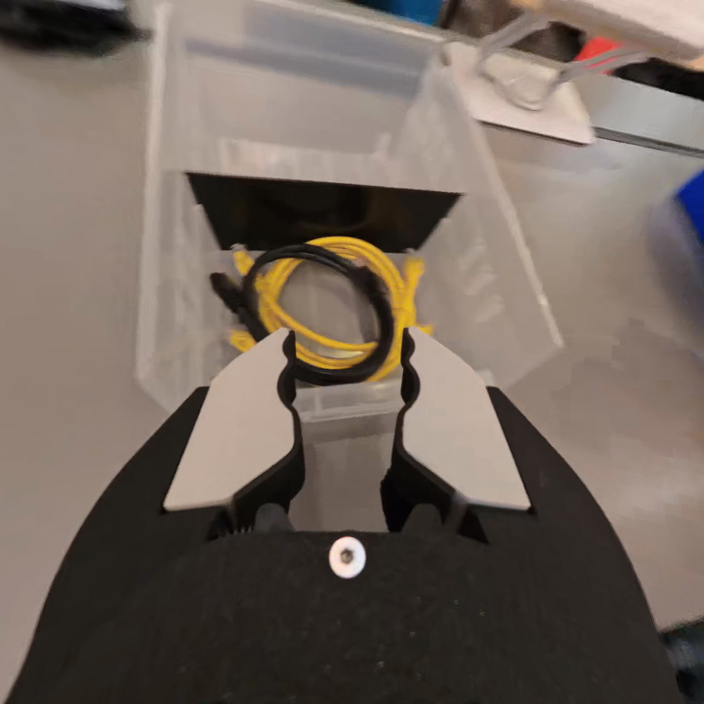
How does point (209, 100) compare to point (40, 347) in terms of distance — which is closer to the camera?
point (40, 347)

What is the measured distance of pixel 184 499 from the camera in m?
0.06

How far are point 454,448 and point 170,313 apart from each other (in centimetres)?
14.1

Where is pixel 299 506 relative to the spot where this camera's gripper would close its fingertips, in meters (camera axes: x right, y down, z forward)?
(-0.035, 0.117, 0.062)

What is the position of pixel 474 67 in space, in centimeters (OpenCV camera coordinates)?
(18.2, -42.1, 43.8)

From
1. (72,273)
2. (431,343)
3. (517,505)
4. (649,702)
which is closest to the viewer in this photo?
(649,702)

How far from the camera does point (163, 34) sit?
17.8 centimetres

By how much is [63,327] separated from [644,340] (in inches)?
21.63

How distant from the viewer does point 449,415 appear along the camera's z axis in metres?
0.08

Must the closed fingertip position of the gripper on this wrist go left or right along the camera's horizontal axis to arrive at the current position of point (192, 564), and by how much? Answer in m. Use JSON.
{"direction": "left", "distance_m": 0.025}

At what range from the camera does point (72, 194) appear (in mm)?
239

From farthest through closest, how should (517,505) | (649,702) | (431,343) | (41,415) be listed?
(41,415) > (431,343) > (517,505) > (649,702)

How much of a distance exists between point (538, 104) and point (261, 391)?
59.4 centimetres

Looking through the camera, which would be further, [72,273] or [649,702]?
[72,273]

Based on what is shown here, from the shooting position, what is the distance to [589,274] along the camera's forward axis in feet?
1.15

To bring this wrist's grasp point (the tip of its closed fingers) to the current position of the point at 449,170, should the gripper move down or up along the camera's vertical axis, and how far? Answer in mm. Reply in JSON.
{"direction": "up", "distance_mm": 141}

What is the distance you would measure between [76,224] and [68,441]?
0.17 meters

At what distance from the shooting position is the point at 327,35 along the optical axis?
23.8cm

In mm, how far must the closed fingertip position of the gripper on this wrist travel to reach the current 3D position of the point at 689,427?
400

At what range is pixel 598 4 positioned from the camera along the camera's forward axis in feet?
0.91

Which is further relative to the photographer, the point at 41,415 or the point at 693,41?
the point at 693,41

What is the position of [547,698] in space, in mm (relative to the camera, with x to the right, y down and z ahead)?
(24, 43, 36)

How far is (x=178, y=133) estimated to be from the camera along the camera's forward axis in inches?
7.29

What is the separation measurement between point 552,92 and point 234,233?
0.56 m

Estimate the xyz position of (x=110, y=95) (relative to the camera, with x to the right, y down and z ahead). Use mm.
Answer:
(-227, -241, 278)

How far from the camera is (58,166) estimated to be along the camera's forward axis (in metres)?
0.24

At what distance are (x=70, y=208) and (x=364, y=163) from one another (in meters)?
0.27
